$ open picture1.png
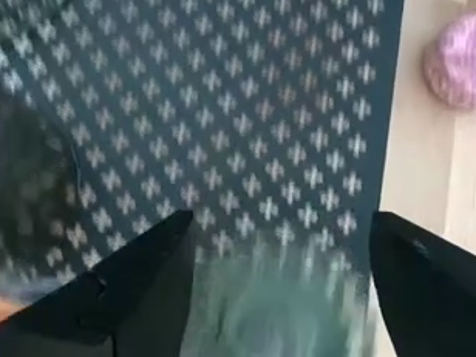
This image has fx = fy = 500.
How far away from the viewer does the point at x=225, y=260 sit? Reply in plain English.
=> The point at x=225, y=260 appears at a camera distance of 20.0 cm.
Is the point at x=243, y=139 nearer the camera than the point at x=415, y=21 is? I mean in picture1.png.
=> Yes.
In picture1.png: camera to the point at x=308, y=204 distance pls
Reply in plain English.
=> From the look of it, the point at x=308, y=204 is 20.4 cm from the camera.
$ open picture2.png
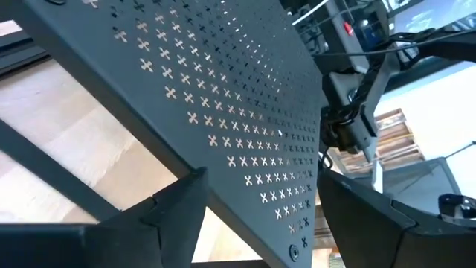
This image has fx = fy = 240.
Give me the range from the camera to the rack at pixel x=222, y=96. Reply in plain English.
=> The distance between the camera and the rack at pixel x=222, y=96 comes out to 14.3 cm.
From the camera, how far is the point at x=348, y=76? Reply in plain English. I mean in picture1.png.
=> Measured from the camera, the point at x=348, y=76 is 21.2 cm away.
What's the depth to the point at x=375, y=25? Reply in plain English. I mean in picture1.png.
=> From where the picture was taken, the point at x=375, y=25 is about 21.5 cm away.
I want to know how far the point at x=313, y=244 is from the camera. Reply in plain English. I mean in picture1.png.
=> The estimated depth of the point at x=313, y=244 from the camera is 20.2 cm.
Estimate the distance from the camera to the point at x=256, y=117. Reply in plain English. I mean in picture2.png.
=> The distance between the camera and the point at x=256, y=117 comes out to 16.5 cm.
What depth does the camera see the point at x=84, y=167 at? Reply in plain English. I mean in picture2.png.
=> Along the camera's viewing axis, the point at x=84, y=167 is 19.7 cm out.
